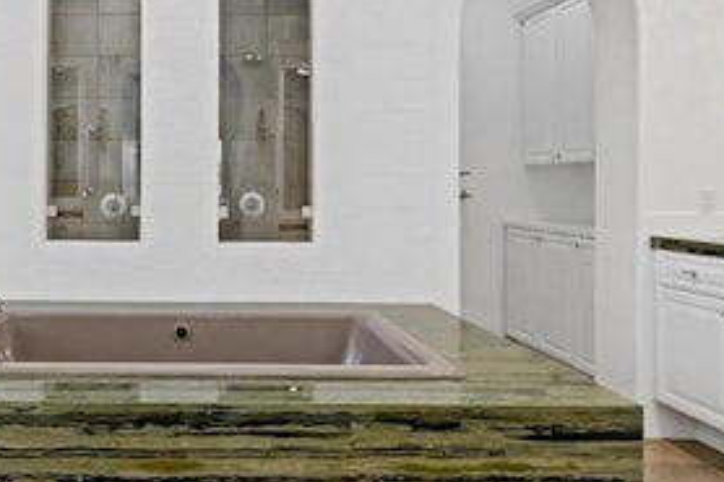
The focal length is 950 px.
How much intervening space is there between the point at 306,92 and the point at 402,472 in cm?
221

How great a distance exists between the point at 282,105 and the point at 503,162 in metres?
2.26

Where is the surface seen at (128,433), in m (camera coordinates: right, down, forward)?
(-0.51, 0.42, 2.02)

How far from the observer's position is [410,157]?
401 cm

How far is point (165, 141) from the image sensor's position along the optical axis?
3.85m

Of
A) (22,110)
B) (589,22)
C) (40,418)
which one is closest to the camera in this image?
(40,418)

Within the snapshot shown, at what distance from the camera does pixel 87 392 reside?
2086 mm

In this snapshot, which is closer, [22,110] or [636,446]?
[636,446]

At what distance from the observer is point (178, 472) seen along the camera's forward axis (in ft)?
6.69

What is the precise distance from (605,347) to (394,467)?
2557mm

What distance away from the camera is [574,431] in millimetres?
2177

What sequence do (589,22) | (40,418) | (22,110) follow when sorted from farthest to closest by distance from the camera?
(589,22)
(22,110)
(40,418)

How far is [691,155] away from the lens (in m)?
4.21

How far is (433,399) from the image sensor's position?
2180mm

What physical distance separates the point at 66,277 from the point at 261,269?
818 millimetres

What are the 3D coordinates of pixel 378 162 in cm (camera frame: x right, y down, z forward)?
(6, -33, 399)

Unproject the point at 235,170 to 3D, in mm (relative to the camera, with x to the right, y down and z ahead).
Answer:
(-535, -296, 3953)

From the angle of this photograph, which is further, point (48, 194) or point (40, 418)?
point (48, 194)

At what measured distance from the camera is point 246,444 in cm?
206

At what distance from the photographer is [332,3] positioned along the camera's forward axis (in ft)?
12.9

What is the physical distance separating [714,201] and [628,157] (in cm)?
37

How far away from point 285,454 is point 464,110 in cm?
410

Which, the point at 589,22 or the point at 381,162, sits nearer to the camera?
the point at 381,162
